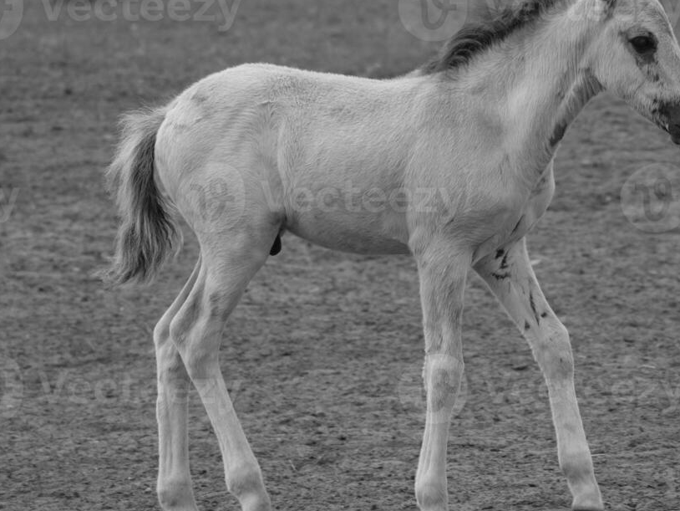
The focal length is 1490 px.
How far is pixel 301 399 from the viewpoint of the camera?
26.1 feet

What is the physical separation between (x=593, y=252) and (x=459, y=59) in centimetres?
409

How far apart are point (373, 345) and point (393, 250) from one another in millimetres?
2313

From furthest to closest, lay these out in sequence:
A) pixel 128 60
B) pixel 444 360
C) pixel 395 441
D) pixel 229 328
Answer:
pixel 128 60 > pixel 229 328 > pixel 395 441 > pixel 444 360

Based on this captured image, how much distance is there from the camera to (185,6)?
17.7m

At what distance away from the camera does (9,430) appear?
25.0 feet

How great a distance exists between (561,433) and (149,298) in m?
4.12

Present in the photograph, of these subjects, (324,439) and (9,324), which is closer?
(324,439)

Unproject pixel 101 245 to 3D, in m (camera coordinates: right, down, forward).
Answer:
(-1.68, -0.07, 10.62)

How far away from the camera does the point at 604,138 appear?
12541 mm

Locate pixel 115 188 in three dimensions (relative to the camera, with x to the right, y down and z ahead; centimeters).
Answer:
(-104, -31, 700)

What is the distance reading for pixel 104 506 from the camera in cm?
671

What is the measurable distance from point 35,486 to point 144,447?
0.64 m

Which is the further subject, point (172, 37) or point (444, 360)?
point (172, 37)

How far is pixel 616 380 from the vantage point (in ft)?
26.3

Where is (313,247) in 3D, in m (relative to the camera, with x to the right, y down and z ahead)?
(-0.19, -0.05, 10.66)

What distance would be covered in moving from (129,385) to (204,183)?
2.29 metres

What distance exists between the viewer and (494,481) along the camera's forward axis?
684cm

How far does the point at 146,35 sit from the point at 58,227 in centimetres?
593

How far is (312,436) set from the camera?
744cm

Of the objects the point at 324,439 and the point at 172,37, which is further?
the point at 172,37

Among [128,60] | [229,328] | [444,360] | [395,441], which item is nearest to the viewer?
[444,360]

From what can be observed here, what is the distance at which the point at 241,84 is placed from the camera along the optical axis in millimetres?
6433
